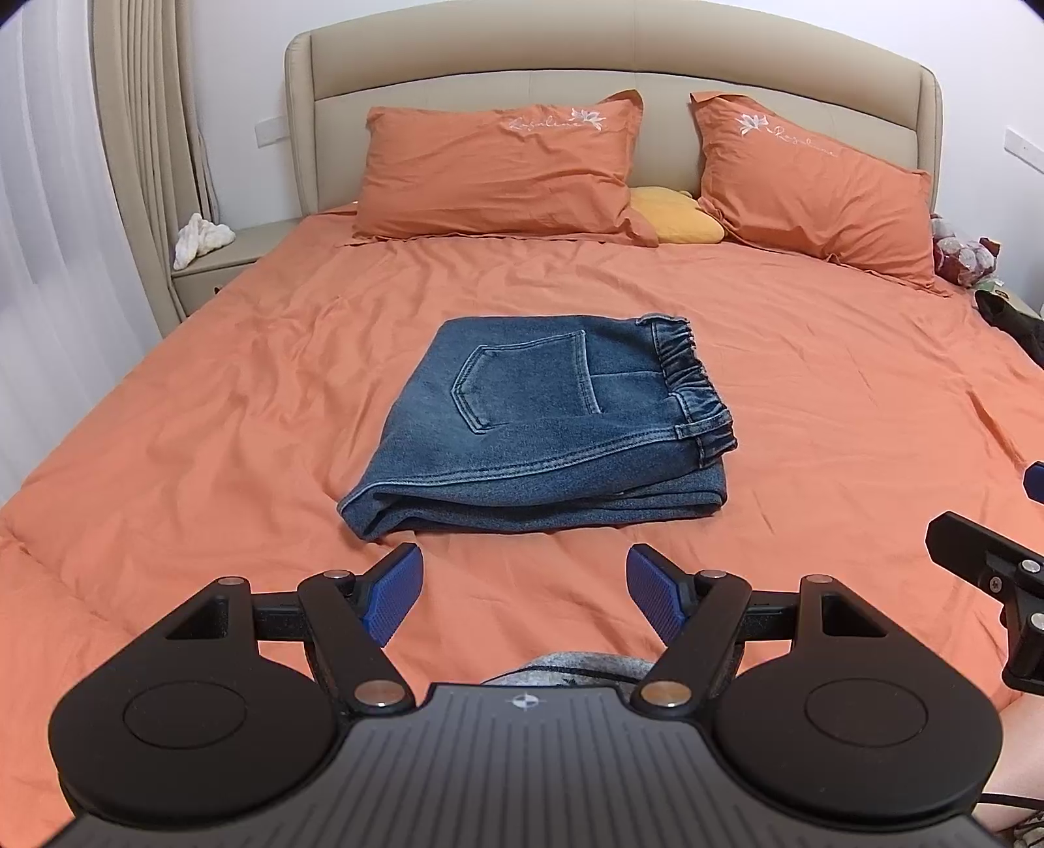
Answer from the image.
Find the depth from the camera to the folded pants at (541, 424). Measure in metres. Roughly 0.42 m.
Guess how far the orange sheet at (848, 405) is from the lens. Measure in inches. Roughly 20 in.
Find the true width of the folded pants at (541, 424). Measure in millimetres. Roughly 310 mm.
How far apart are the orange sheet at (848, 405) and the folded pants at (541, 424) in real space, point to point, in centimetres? Roughly 41 cm.
